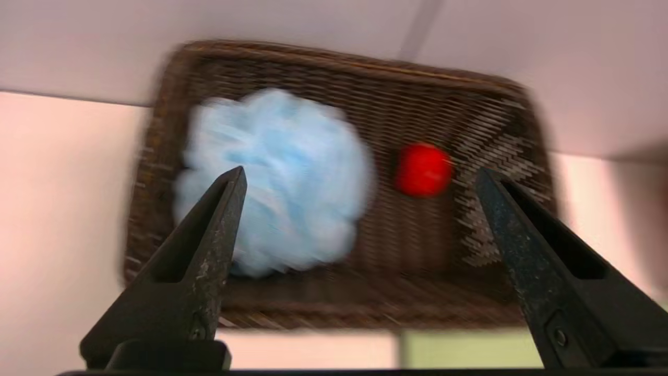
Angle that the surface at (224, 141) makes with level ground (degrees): 16
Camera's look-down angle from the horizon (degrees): 67
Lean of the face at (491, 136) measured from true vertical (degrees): 13
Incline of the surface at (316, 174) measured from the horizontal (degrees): 25
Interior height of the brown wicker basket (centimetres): 10.2
